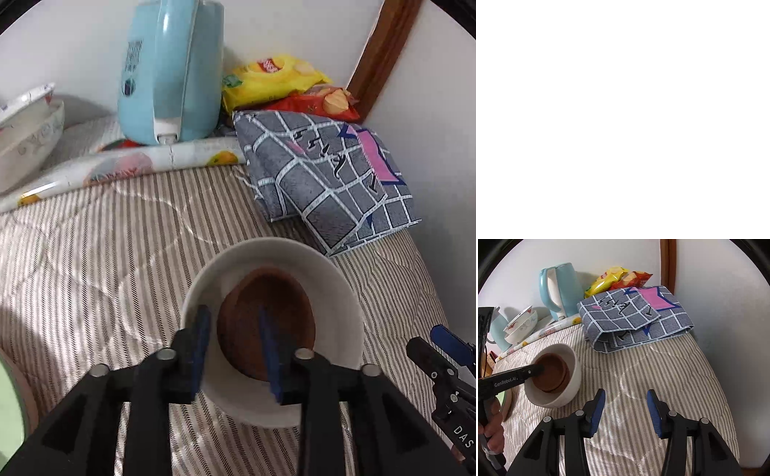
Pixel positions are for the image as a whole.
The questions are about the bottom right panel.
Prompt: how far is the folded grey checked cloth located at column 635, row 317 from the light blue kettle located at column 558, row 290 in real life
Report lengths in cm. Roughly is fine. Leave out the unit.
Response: 25

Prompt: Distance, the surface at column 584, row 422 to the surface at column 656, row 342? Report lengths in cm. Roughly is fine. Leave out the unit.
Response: 22

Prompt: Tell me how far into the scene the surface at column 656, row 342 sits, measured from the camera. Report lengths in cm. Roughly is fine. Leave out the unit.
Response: 25

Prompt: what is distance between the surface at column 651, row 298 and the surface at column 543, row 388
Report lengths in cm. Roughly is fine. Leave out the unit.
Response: 31

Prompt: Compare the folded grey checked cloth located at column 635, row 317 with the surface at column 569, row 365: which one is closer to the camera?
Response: surface at column 569, row 365

